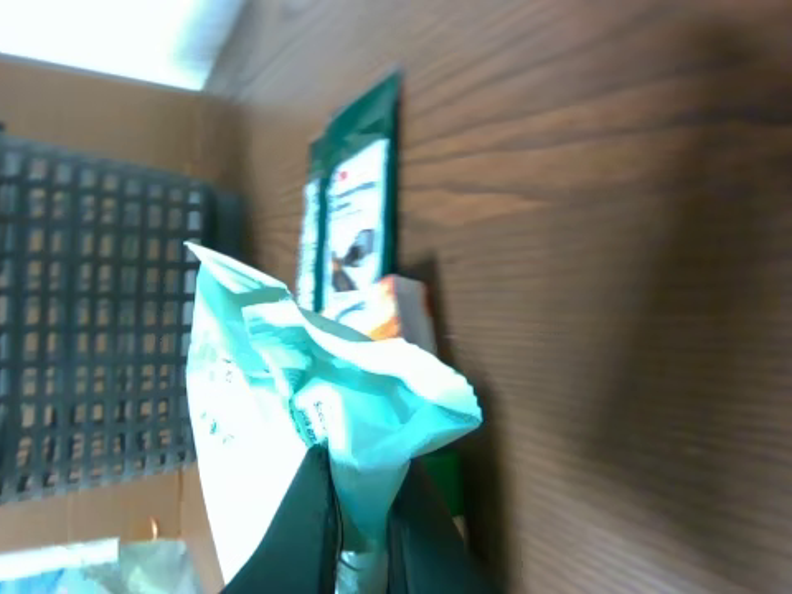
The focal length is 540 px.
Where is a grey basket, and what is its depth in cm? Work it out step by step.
Position in the image: (73, 223)
Edge pixels: (67, 491), (87, 155)
Span in the image = sqrt((87 - 67)^2 + (491 - 155)^2) = 337 px
Physical span: about 35.3 cm
Depth = focal length * physical span / span in the image = 540 * 35.3 / 337 = 56.6 cm
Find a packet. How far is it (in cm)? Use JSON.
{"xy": [360, 141], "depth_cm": 33.5}
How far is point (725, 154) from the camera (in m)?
0.142
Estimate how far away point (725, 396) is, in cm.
14.0
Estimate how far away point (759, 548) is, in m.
0.131
